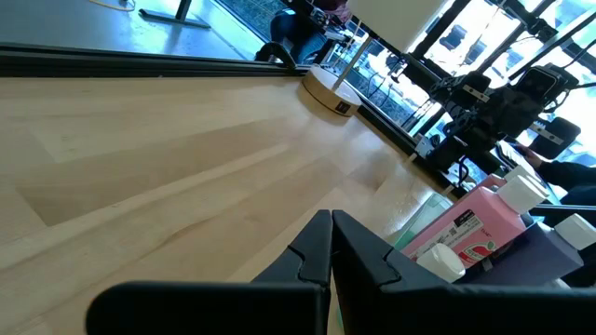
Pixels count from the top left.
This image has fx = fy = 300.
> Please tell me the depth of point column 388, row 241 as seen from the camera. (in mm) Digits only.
388
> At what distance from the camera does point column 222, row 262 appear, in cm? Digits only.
23.2
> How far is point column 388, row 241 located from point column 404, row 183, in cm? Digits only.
20.5
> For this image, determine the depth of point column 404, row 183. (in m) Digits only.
0.565
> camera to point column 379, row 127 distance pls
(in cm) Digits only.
72.7
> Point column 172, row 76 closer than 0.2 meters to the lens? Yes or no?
No
